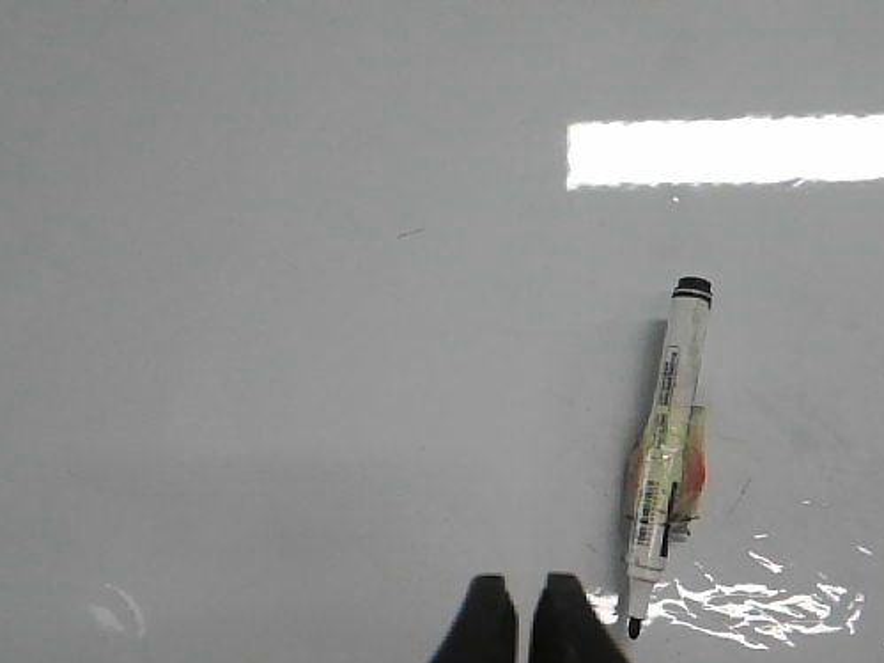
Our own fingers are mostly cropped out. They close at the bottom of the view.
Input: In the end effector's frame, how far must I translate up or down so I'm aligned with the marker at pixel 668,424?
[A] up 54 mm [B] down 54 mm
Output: B
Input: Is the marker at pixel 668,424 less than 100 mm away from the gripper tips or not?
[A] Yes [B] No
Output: B
